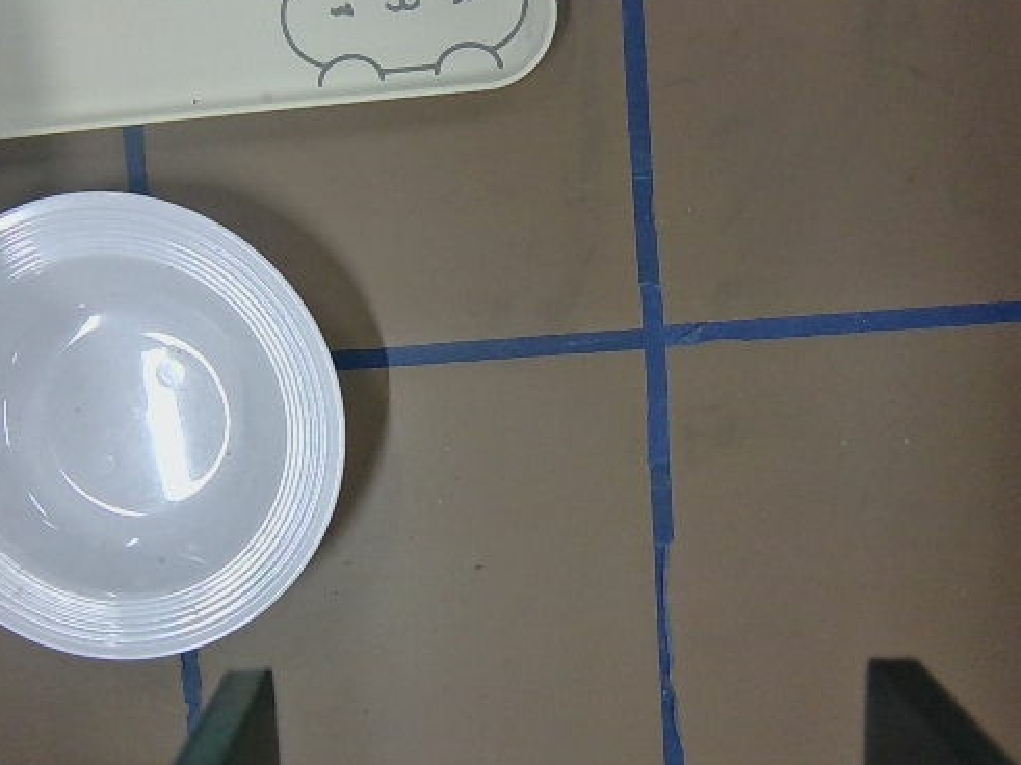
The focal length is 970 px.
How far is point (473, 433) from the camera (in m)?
0.48
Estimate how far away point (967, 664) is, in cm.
47.8
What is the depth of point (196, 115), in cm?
45.5
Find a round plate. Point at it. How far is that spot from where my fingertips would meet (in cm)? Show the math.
Where the fingertips would meet: pixel (564, 684), depth ≈ 16.0 cm
Round plate: pixel (111, 425), depth ≈ 48.1 cm
Forward = object depth − fingertip depth = 48.1 − 16.0 = 32.1 cm
Right of the fingertips ≈ -20.2 cm
Down from the fingertips ≈ -1.4 cm
Straight-line distance = √(forward² + right² + down²) = √(32.1² + (-20.2)² + (-1.4)²) = 38.0 cm
